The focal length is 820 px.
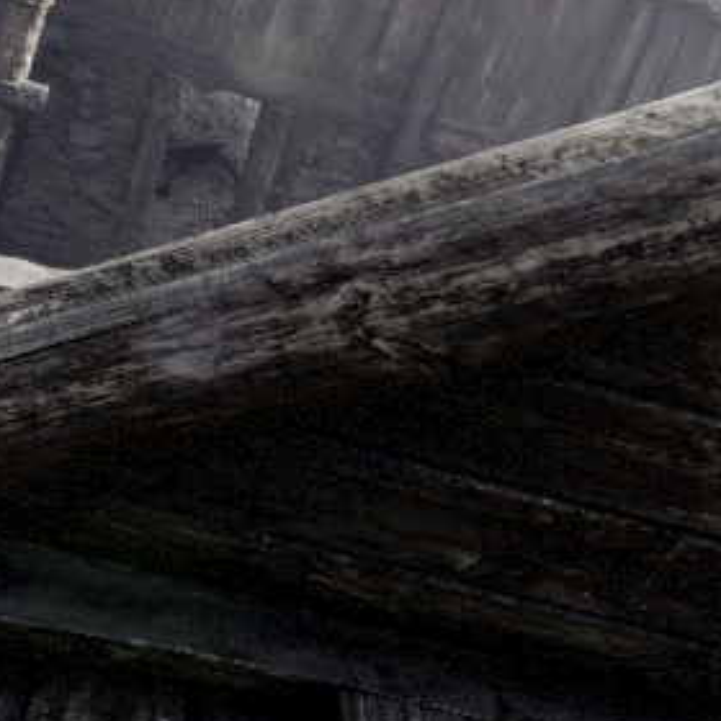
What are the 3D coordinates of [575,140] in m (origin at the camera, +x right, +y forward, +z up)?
(0.43, 1.70, 0.45)

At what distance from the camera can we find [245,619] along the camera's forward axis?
2.43 meters

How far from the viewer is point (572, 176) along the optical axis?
5.35 feet

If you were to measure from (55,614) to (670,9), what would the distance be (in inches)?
428

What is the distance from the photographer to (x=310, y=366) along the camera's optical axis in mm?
1698

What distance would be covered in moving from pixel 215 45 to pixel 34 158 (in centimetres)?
257

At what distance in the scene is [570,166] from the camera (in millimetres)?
1645

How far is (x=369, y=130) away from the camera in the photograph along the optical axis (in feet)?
33.5

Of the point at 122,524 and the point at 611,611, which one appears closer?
the point at 122,524

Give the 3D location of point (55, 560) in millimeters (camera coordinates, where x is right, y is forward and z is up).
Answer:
(-832, 2294, -527)

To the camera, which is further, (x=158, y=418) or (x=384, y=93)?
(x=384, y=93)

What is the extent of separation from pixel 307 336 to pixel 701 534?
1313 mm

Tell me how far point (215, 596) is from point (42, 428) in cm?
87

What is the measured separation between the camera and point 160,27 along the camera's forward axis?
872cm

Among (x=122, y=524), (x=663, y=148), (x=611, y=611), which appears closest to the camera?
(x=663, y=148)

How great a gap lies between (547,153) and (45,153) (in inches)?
346

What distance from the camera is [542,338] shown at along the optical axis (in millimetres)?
1724

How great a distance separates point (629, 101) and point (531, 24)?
1.83 m

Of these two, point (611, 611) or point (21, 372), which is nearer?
point (21, 372)

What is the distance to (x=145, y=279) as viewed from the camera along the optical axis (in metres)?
1.73

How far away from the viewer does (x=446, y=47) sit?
9.77 m

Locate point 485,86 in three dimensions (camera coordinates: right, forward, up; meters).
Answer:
(1.59, 10.35, 3.50)

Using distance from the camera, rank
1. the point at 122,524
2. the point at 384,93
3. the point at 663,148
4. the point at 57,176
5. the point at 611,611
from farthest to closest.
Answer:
the point at 384,93 > the point at 57,176 > the point at 611,611 > the point at 122,524 > the point at 663,148
